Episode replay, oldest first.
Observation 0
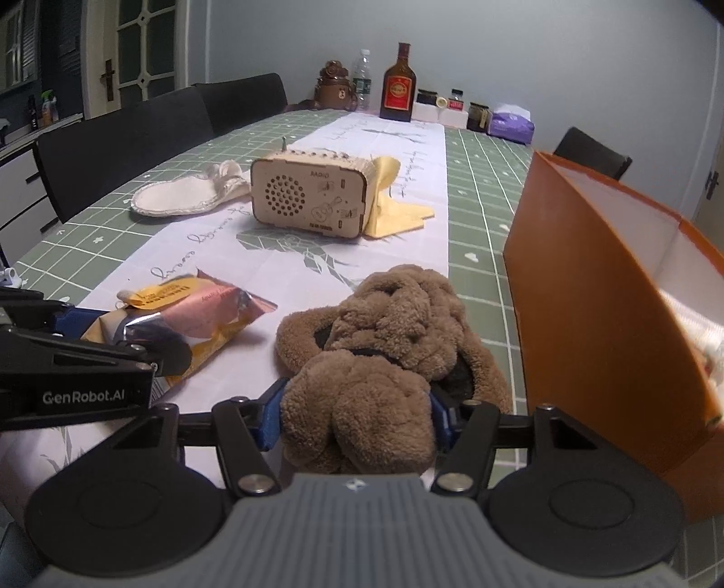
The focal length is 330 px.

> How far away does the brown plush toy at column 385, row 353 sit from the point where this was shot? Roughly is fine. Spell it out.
Thirteen centimetres.
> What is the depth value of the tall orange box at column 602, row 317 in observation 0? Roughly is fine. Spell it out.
Thirteen centimetres.
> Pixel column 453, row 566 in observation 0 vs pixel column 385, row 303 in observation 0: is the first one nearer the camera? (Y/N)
Y.
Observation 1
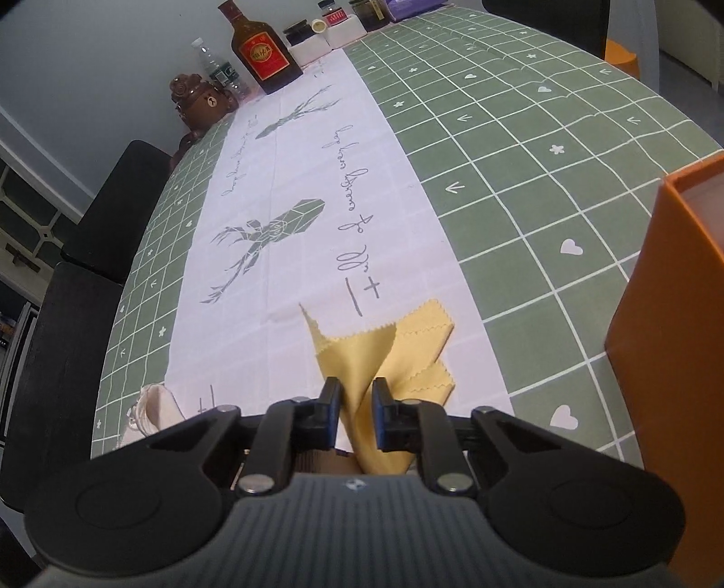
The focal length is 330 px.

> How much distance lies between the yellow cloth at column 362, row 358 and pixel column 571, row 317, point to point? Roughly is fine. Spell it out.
Twelve centimetres.
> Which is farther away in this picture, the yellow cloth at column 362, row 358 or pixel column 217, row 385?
Pixel column 217, row 385.
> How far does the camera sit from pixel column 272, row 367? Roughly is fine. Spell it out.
Twenty-five centimetres.
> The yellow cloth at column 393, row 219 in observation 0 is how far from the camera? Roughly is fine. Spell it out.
Thirty-six centimetres.
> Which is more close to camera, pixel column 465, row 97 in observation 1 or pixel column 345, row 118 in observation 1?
Pixel column 465, row 97 in observation 1.
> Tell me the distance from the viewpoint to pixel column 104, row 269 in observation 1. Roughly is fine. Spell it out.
Forty-eight centimetres.
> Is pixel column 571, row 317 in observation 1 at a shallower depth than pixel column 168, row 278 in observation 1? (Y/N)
Y.
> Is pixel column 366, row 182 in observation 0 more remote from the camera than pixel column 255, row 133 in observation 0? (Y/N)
N.
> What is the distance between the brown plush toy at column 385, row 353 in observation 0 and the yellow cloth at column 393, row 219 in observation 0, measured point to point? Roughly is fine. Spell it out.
Twenty-six centimetres.
